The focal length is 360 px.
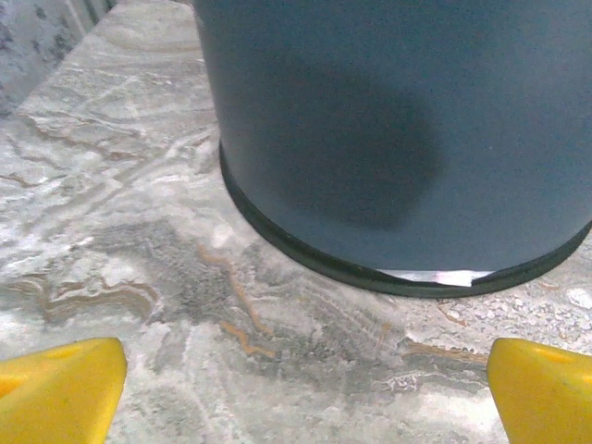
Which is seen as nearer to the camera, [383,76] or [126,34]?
[383,76]

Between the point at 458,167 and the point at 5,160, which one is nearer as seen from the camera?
the point at 458,167

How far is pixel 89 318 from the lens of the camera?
0.17 metres

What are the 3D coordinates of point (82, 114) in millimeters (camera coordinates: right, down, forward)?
(-160, -80, 264)

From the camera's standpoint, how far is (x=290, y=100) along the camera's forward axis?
118 millimetres

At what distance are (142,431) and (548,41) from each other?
179 mm

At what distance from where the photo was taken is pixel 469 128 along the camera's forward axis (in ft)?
0.33

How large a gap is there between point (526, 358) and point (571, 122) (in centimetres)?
6.6

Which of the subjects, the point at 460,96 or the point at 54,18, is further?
the point at 54,18

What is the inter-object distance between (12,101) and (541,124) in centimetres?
37.6

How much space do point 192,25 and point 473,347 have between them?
357 millimetres

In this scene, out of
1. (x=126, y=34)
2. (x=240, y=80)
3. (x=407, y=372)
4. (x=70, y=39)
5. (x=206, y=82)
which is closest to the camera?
(x=240, y=80)

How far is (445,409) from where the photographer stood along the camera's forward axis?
142 mm

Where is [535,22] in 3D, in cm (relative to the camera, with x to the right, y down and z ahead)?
(5.1, -4.4, 7.8)

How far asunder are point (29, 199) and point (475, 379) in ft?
0.84

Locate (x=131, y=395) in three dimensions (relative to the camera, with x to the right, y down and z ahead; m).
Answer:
(-0.069, 0.071, 0.147)

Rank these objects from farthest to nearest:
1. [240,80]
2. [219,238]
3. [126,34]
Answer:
[126,34] > [219,238] > [240,80]

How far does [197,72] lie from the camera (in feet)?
0.97

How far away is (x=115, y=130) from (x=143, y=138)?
24 millimetres

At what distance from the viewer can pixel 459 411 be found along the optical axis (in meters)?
0.14

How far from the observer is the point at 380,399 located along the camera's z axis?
145mm

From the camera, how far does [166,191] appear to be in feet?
0.71

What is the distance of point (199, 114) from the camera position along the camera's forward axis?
0.26 metres
